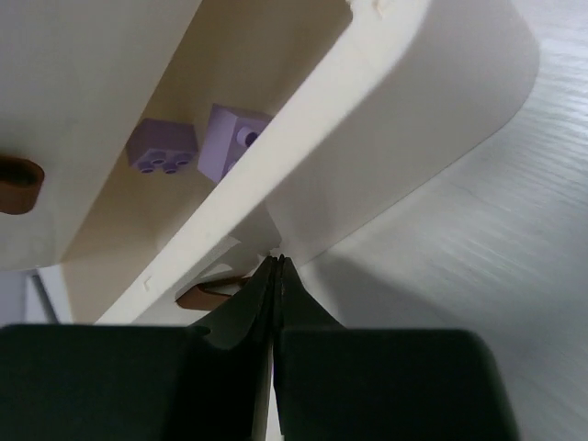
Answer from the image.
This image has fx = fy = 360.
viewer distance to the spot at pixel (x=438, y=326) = 14 centimetres
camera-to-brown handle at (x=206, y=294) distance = 14 centimetres
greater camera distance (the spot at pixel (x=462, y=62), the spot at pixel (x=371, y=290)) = the spot at pixel (x=371, y=290)
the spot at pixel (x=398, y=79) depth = 6 centimetres
